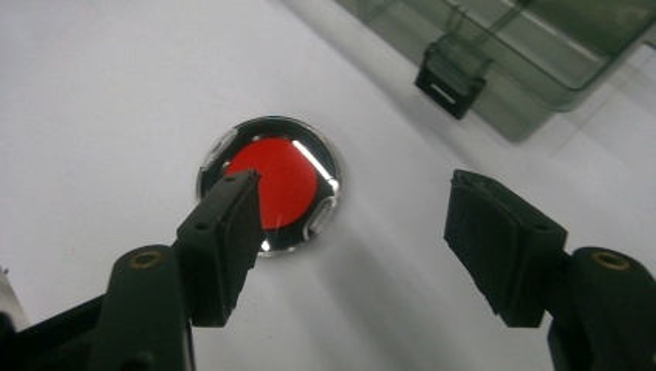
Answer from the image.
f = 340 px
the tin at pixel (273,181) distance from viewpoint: 0.141 meters
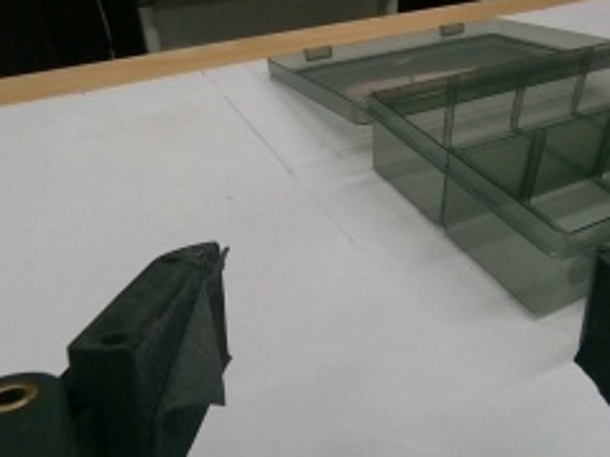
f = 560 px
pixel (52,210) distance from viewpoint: 0.271 meters
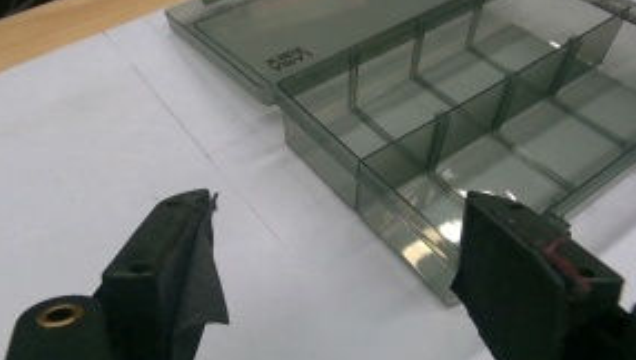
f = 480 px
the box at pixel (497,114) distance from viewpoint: 0.263 meters
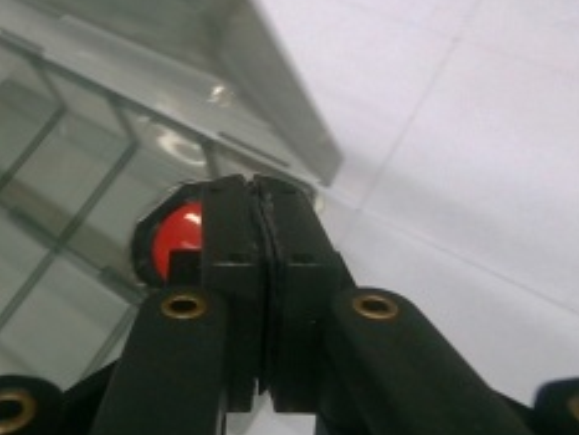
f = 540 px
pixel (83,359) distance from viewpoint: 0.212 meters
